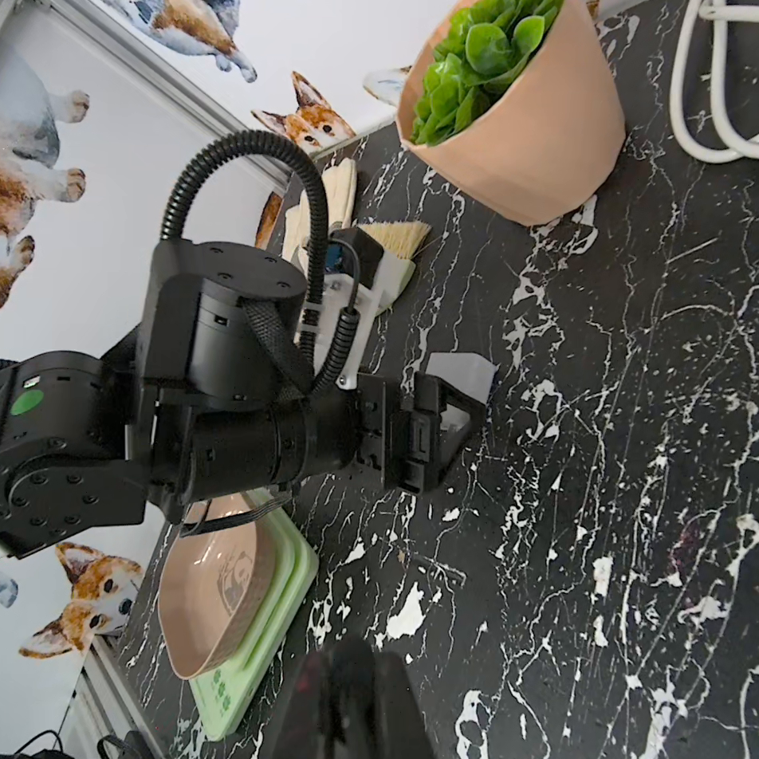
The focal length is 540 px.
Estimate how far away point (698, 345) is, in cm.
30.5
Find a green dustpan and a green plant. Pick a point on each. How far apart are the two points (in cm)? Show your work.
Green dustpan: at (221, 689), depth ≈ 48.2 cm
Green plant: at (497, 31), depth ≈ 30.6 cm
Offset in the image plane ≈ 49.1 cm
Depth offset = 48.2 - 30.6 = 17.6 cm
Distance = sqrt(offset in the image plane^2 + depth offset^2) = sqrt(49.1^2 + 17.6^2) = 52.2 cm
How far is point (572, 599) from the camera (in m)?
0.31
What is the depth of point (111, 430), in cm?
22.8
